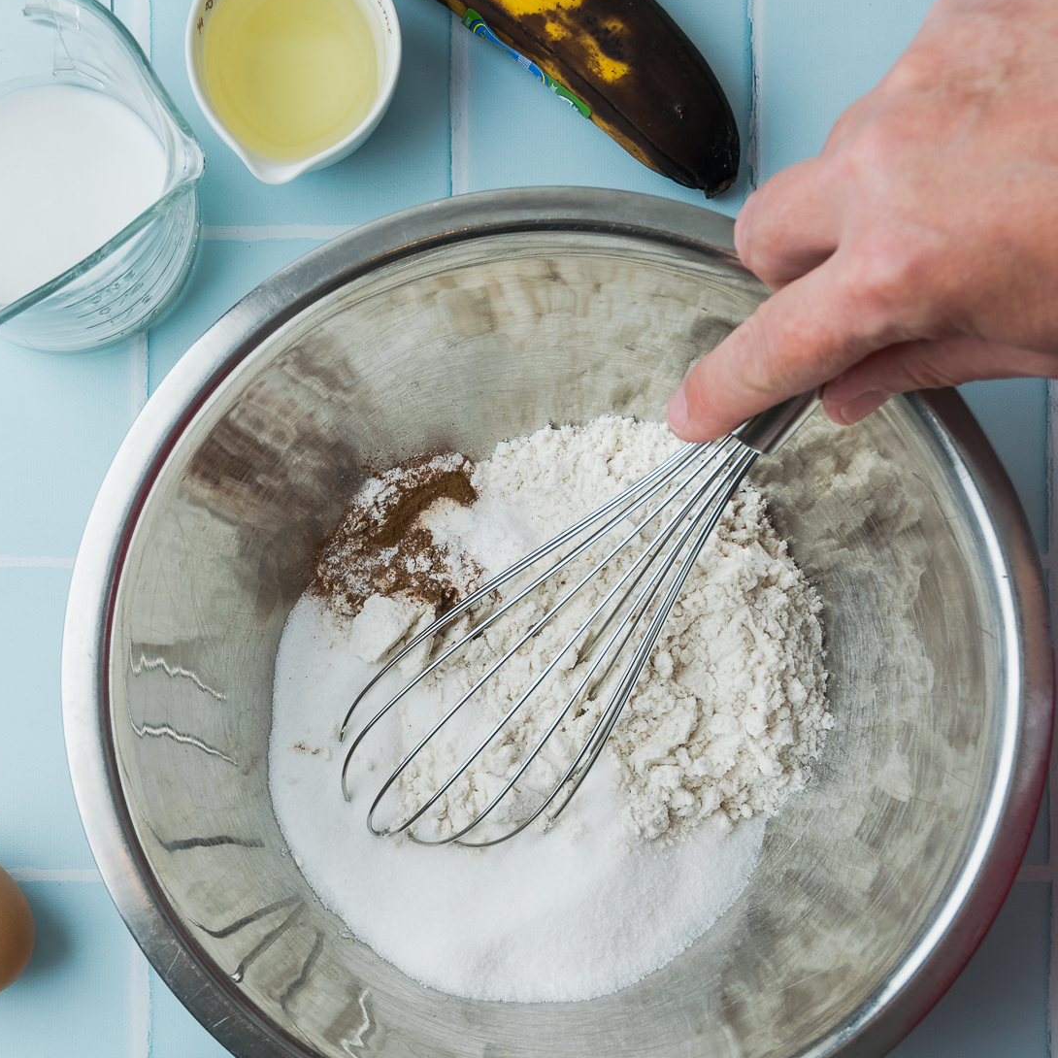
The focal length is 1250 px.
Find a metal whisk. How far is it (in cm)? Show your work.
Location: (601, 636)
Edge pixels: (382, 832), (815, 391)
Span in the image = sqrt((815 - 382)^2 + (832 - 391)^2) = 618 px
True span: about 15.9 cm
Distance = focal length * true span / span in the image = 1250 * 15.9 / 618 = 32.2 cm
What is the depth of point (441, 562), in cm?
34.4
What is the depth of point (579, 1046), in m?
0.323
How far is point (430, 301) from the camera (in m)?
0.316
